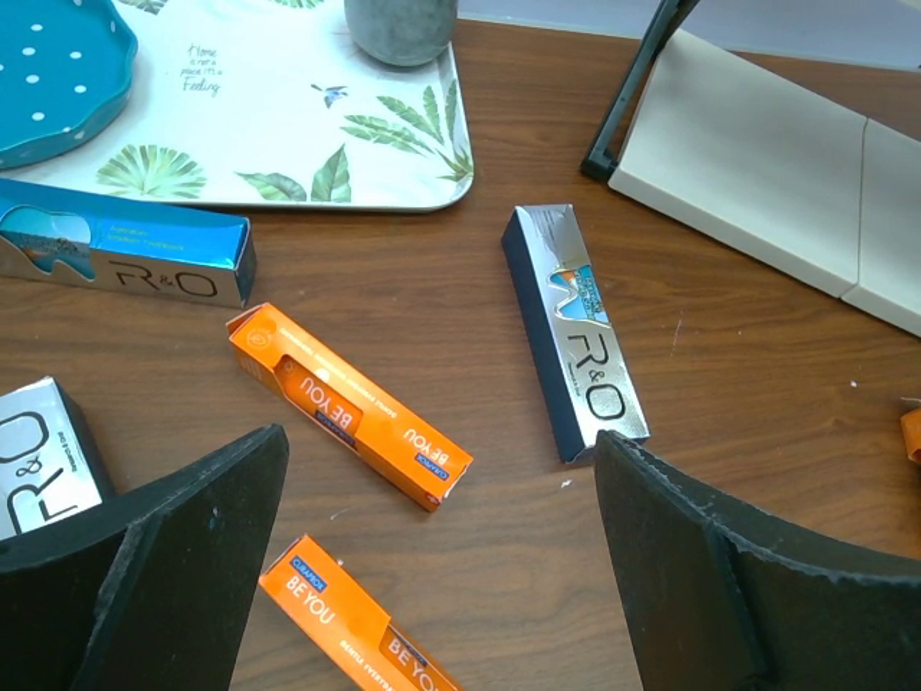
Prompt: Looking at this photo, what's the depth of the box at (62, 236)?
1) 32.3 cm
2) 7.0 cm
3) 15.1 cm
Response: 1

Prompt: Lateral shift needed to align the end effector with the box at (62, 236)?
1) 22.8 cm right
2) 22.8 cm left
Response: 2

